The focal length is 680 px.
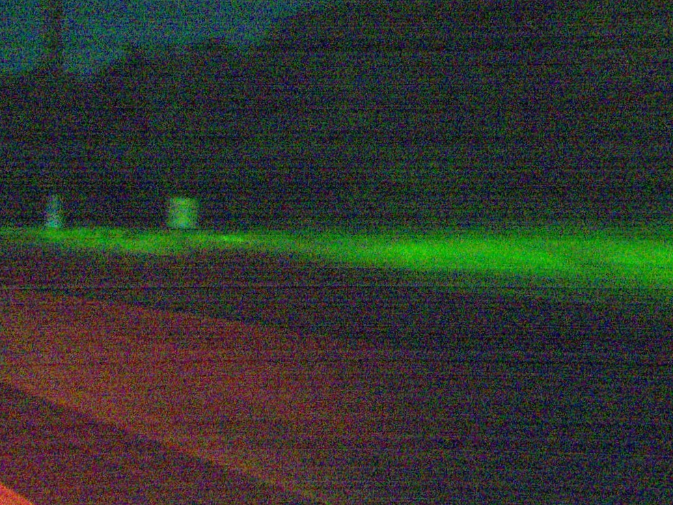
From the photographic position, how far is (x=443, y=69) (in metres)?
31.5

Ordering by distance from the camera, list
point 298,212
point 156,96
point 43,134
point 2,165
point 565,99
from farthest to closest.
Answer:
point 2,165 > point 43,134 > point 156,96 > point 298,212 > point 565,99

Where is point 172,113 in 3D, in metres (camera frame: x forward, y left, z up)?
(36.37, 8.81, 7.26)

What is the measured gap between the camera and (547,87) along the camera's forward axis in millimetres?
29295

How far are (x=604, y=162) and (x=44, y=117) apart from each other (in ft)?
142

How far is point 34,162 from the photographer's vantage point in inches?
2018

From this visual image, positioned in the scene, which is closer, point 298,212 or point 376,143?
point 376,143

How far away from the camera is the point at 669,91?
874 inches

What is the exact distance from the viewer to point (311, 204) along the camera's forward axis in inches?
1511

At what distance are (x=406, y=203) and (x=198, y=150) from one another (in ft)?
67.1

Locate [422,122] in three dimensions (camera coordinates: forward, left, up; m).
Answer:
(31.18, -3.99, 5.87)

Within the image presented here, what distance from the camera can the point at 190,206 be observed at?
38566mm

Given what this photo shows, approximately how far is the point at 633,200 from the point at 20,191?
4616 cm

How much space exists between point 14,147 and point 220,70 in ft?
82.4

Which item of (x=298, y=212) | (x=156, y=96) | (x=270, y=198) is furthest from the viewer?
(x=156, y=96)

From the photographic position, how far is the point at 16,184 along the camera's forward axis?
53.7m

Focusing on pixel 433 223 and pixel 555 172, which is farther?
pixel 433 223

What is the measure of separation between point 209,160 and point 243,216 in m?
4.22

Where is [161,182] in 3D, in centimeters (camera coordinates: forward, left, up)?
(4116, 1055, 412)

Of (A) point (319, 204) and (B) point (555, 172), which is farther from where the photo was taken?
(A) point (319, 204)

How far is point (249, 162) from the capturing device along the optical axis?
37.1 metres

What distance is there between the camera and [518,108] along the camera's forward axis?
30.5m

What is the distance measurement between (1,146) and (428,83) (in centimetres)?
3730
